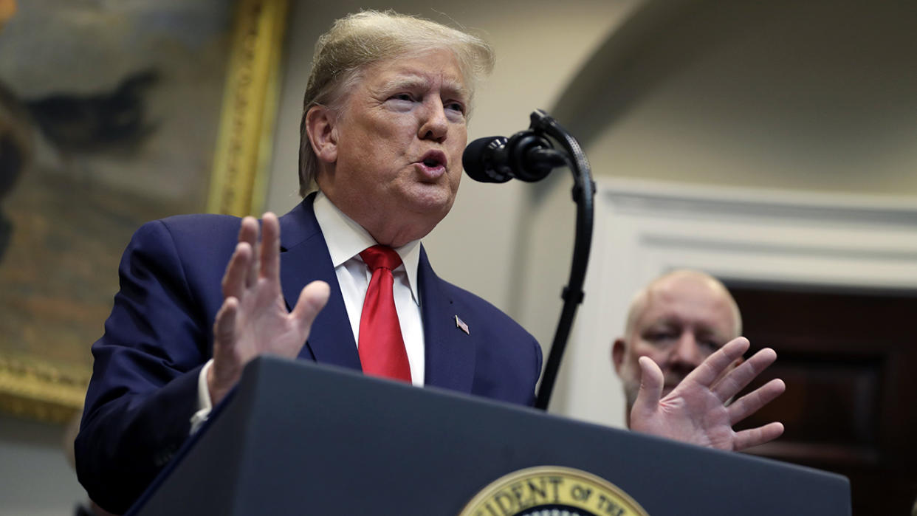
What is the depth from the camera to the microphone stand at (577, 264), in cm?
232.7
